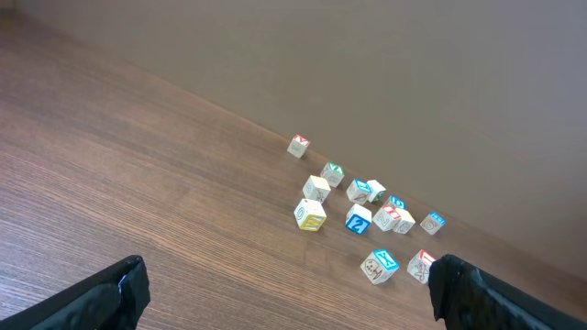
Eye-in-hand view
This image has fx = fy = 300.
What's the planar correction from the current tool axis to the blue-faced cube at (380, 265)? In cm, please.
Shift 10.9 cm to the right and 20.5 cm down.
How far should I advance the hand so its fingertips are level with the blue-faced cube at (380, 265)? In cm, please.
20.9 cm.
